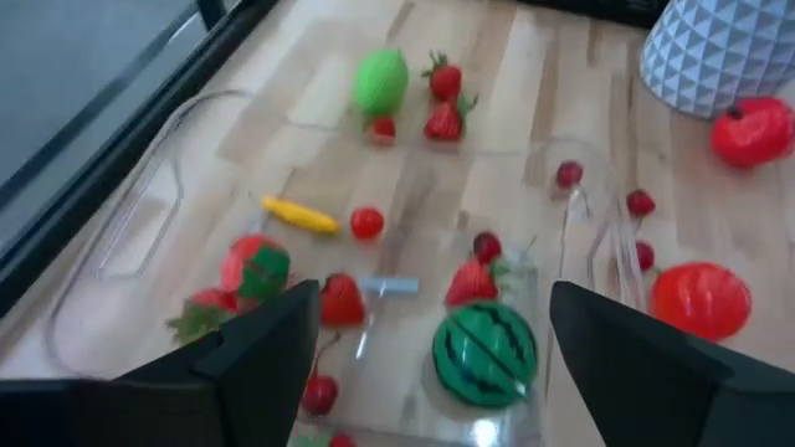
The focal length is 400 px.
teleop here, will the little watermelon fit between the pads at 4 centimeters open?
no
